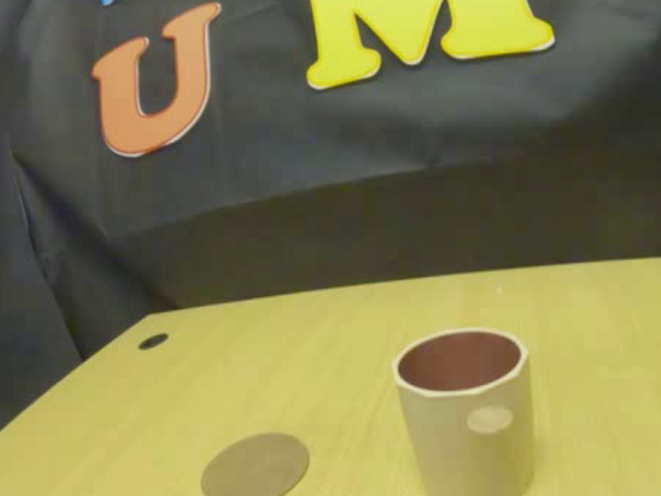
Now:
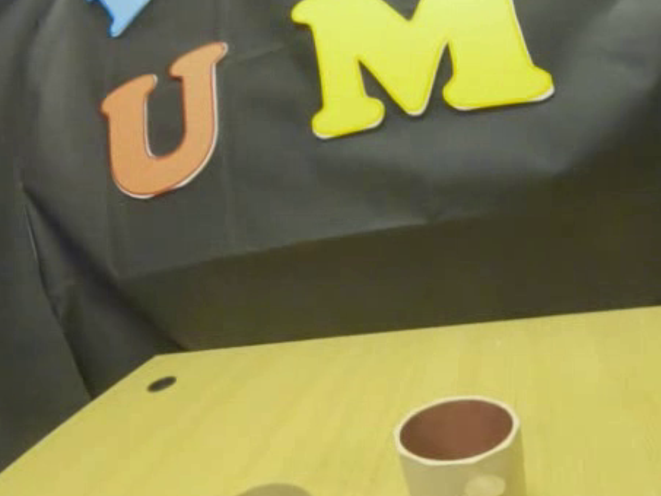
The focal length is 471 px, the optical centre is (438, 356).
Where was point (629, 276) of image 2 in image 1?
[632, 227]
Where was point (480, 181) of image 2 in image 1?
[479, 129]
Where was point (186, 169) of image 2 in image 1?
[177, 126]
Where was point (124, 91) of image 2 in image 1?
[116, 54]
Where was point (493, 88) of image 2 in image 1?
[493, 37]
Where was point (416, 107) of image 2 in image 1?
[414, 56]
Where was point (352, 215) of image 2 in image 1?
[347, 164]
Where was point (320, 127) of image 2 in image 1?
[315, 78]
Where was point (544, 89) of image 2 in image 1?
[545, 39]
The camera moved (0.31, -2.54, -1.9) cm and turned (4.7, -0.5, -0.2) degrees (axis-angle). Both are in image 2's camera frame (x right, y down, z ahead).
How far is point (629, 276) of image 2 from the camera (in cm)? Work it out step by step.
In image 1: (632, 227)
Lens distortion: too large to triangulate
Depth by eye: about 63.3 cm
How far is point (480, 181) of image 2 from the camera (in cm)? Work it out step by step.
In image 1: (479, 129)
Lens distortion: too large to triangulate
Depth by eye: about 61.0 cm
